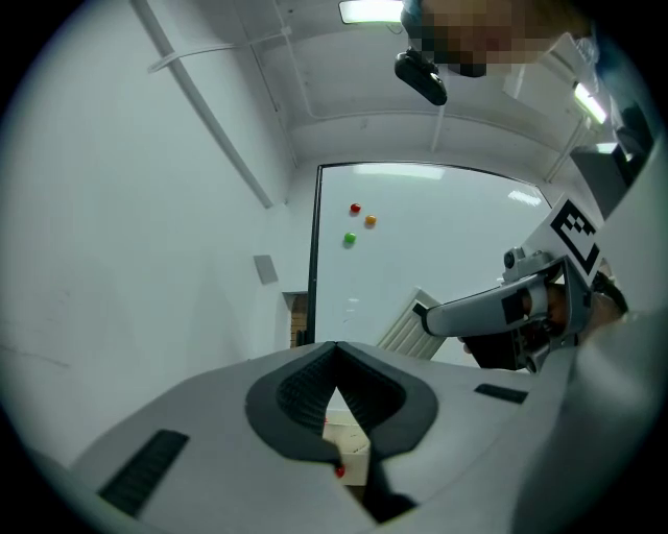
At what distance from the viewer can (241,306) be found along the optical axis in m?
0.880

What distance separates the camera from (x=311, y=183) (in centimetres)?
151.9

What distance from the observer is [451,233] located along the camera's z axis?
36.7 centimetres

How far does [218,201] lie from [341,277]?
34.13 inches

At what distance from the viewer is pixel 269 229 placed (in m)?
1.157

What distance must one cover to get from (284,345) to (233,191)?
1112 mm

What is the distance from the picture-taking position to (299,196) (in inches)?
57.86

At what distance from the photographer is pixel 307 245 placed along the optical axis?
122.9 centimetres

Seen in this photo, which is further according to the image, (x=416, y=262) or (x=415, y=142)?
(x=415, y=142)

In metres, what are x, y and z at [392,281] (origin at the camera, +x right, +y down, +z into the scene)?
(0.133, 0.032, 0.343)

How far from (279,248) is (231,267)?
0.379 metres

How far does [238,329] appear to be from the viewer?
0.825 metres

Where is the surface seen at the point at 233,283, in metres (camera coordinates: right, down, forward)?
(-0.597, 0.096, 0.837)

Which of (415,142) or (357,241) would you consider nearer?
(357,241)

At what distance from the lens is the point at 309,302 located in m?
0.344

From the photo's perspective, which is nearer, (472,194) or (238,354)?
(472,194)

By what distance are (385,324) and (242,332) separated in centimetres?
91.2
